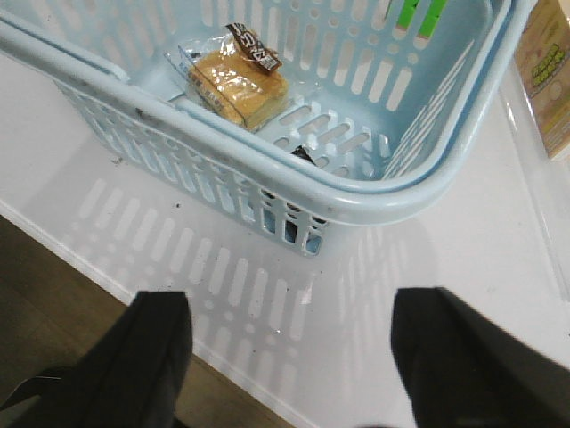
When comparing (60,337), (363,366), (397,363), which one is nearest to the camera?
(397,363)

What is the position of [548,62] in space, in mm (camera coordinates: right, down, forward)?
(264, -140, 439)

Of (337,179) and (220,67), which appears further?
(220,67)

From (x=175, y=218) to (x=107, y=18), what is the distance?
17.8cm

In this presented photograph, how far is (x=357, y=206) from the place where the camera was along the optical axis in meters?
0.204

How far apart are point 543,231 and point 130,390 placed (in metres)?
0.432

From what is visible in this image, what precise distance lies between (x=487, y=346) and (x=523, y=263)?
364 mm

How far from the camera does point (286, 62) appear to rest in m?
0.449

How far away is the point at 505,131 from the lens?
0.461 meters

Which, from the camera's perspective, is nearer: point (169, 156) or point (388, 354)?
point (169, 156)

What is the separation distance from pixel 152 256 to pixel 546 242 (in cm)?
35.8

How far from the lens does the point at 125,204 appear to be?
40.0cm

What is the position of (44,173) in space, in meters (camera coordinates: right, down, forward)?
(-0.219, -0.028, 0.408)

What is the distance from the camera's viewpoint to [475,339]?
8.7 cm

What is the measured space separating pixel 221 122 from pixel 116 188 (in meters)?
0.225

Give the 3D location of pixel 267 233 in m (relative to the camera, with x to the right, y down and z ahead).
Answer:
(-0.012, 0.025, 0.375)

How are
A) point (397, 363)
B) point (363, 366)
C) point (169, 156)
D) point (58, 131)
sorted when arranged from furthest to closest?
point (58, 131), point (363, 366), point (169, 156), point (397, 363)

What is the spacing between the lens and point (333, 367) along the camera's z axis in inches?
13.87

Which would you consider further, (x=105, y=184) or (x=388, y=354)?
(x=105, y=184)

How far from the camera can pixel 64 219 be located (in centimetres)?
39.0

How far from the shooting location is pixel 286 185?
209 mm

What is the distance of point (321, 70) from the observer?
0.436 m
